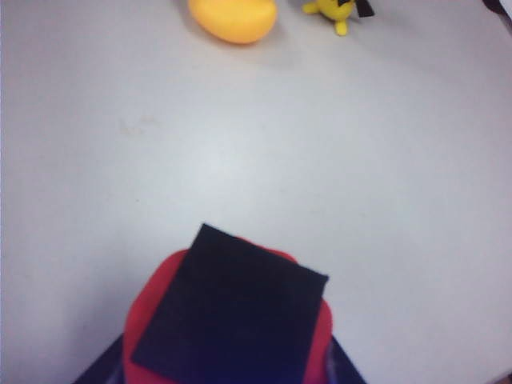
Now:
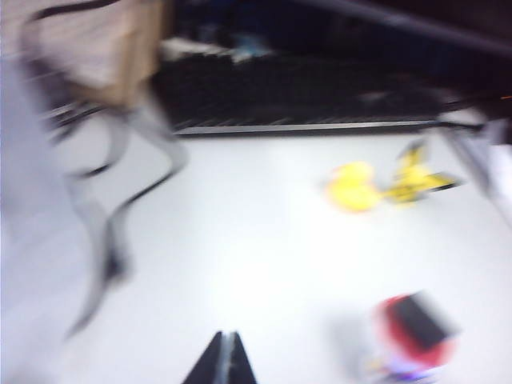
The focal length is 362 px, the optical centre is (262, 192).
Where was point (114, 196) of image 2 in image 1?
out of view
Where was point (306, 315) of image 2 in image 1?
[70, 289]
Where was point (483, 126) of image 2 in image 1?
out of view
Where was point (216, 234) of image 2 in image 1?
out of view
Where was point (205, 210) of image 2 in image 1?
out of view
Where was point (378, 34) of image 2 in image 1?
out of view
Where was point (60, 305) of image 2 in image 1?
out of view
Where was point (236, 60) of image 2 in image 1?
out of view
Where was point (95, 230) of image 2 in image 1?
out of view
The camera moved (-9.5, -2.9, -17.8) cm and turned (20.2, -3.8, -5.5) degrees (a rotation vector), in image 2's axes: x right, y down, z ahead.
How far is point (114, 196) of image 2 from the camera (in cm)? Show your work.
Same point in image 1: out of view, so can't triangulate
Depth ≈ 31.7 cm
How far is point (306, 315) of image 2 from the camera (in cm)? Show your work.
Same point in image 1: (70, 289)
Lens distortion: small
Corrected for the turn = (70, 289) rotated by (-20.2, 3.8, 5.5) degrees = (55, 418)
Parallax in x = 55 − 306 = -251 px
Pixels from centre = 55 − 262 = -207 px
Depth = (focal length × move right − pixels from centre × move ahead) / parallax = (362 × (-9.5) − (-207) × (-17.8)) / (-251) = (-3439 − 3684.6) / (-251) = -7123.6 / (-251) = 28.4 cm
